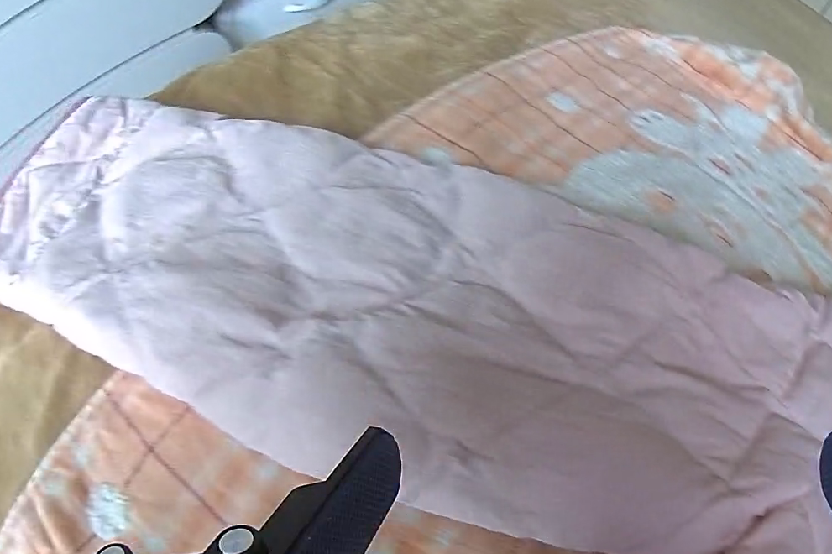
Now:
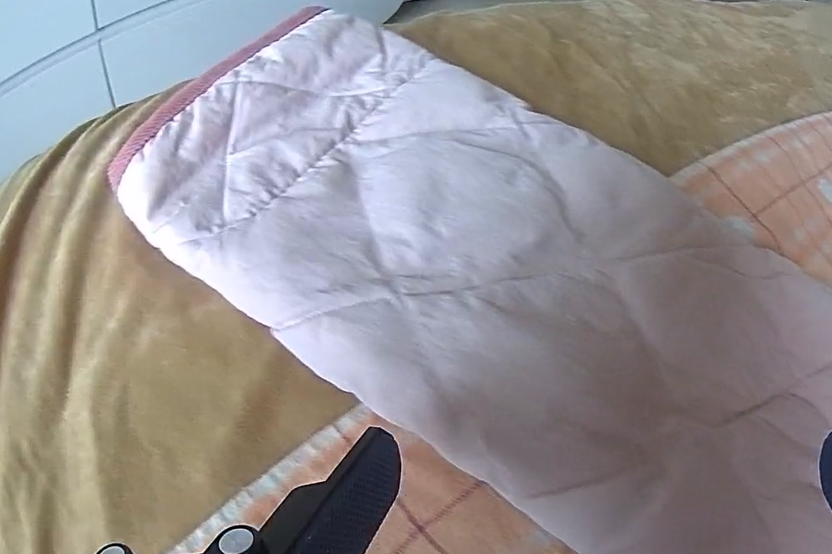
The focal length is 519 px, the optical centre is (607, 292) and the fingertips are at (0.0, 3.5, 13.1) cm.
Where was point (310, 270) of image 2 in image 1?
[64, 275]
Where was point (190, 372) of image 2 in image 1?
[24, 378]
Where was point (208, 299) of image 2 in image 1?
[32, 326]
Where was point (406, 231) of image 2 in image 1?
[120, 232]
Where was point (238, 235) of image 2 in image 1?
[32, 269]
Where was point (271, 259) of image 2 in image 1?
[45, 276]
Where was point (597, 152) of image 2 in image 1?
[270, 132]
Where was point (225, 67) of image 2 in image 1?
[24, 163]
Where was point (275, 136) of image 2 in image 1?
[56, 199]
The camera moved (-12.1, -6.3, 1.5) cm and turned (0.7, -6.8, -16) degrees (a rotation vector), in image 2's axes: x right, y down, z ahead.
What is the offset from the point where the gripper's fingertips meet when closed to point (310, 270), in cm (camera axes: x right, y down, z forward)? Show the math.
Match in image 1: (64, 275)
Lens distortion: too large to triangulate
Estimated depth ~ 14.9 cm
Right of the camera ~ -9.7 cm
Down from the camera ~ -0.7 cm
Offset = (right, down, depth) - fingertips = (-9.7, -0.7, 14.9) - (0.0, 3.5, 13.1) = (-9.7, -4.2, 1.8) cm
Between the fingers? no
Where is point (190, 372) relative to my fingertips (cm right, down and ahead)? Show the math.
Match in image 1: (24, 378)
Lens distortion: too large to triangulate
Estimated depth ~ 13.9 cm
Right of the camera ~ -14.9 cm
Down from the camera ~ 2.8 cm
Offset = (right, down, depth) - fingertips = (-14.9, 2.8, 13.9) - (0.0, 3.5, 13.1) = (-14.9, -0.7, 0.8) cm
Between the fingers? no
